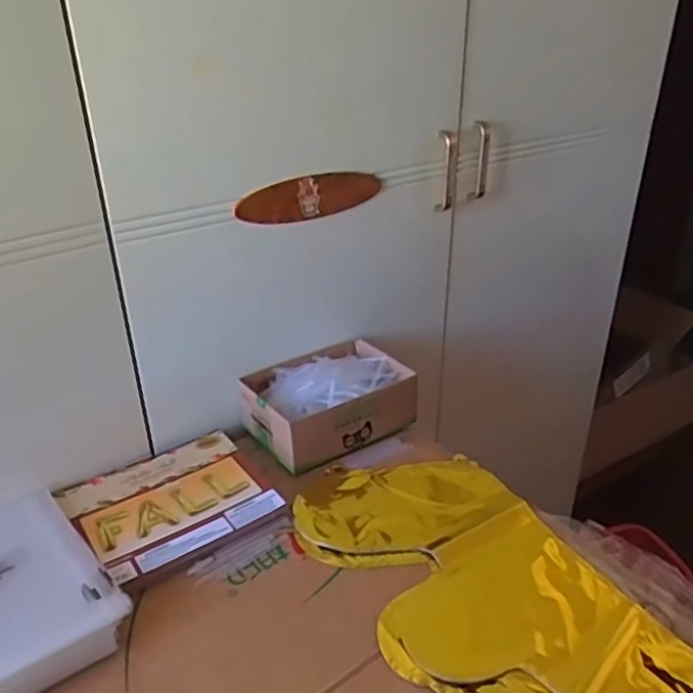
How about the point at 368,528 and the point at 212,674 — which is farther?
the point at 368,528

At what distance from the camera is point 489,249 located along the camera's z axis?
1455 mm

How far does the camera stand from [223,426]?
802 millimetres

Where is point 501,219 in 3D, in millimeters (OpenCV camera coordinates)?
(340, -279, 1395)

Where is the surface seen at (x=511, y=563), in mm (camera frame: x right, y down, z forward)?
(155, 204, 597)

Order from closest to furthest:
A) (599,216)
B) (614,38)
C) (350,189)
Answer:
(350,189) < (614,38) < (599,216)

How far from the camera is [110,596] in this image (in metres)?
0.540

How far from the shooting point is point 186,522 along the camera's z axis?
0.639 m

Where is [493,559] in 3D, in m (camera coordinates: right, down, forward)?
(0.138, 0.201, 0.599)

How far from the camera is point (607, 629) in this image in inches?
21.21

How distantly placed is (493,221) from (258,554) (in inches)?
39.93

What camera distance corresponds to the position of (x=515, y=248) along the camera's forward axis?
141.6 centimetres

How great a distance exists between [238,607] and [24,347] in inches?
14.15

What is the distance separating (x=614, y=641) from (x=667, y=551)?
528 millimetres

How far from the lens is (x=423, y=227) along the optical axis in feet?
2.847

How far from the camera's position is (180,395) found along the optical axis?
0.767 m

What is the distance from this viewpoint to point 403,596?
0.566 meters

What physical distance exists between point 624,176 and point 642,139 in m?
0.070

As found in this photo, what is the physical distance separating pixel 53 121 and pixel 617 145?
0.931 meters

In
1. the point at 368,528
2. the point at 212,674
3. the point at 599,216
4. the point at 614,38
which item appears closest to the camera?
the point at 212,674

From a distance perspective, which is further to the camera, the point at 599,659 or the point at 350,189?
the point at 350,189

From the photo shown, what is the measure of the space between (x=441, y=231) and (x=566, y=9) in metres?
0.511

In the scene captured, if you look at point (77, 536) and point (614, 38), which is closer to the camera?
point (77, 536)
